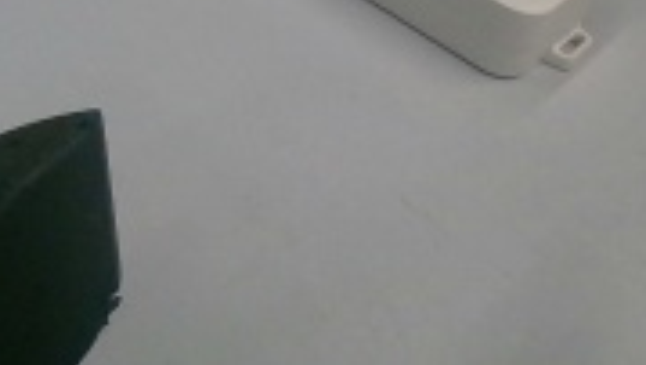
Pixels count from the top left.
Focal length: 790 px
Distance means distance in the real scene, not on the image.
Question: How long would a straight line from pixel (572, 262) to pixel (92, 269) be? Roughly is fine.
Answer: 16 cm

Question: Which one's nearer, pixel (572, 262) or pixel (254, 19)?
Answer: pixel (572, 262)

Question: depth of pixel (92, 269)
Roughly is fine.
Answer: 8 cm

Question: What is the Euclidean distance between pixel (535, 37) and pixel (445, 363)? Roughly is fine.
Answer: 11 cm

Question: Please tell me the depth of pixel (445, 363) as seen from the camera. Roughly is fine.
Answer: 19 cm

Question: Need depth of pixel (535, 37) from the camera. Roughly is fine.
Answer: 25 cm

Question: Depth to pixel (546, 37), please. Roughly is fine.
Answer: 25 cm

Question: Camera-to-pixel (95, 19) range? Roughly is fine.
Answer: 25 cm

